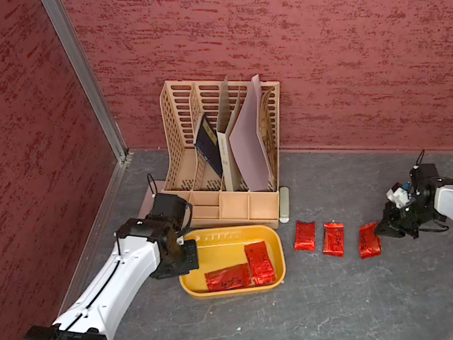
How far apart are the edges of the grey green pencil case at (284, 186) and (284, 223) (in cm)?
11.1
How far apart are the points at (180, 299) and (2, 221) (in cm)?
41.8
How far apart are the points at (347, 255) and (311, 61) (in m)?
0.541
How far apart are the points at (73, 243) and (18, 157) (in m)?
0.316
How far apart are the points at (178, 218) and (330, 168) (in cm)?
62.3
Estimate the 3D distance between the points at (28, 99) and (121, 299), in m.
0.584
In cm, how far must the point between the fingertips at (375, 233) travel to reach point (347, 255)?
9.7
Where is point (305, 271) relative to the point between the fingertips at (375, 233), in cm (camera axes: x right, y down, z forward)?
-19.2, 9.8, -2.3
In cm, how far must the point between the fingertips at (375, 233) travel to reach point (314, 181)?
27.4
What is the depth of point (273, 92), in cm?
104.2
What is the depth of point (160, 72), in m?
1.037
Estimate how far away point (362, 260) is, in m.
0.974
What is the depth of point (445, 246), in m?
1.013
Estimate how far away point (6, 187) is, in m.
0.746
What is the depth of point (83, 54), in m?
0.984
